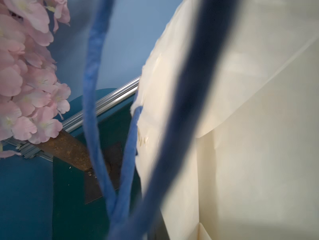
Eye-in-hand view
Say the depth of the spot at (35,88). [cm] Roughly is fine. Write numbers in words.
fifteen centimetres

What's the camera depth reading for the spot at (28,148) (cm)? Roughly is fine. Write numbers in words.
forty-two centimetres

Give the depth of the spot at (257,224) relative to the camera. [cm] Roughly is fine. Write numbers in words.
eighteen centimetres

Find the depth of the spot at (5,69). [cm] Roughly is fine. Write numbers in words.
twelve centimetres

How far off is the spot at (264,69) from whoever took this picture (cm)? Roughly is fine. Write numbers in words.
thirteen centimetres

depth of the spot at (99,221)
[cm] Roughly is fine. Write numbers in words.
thirty-two centimetres

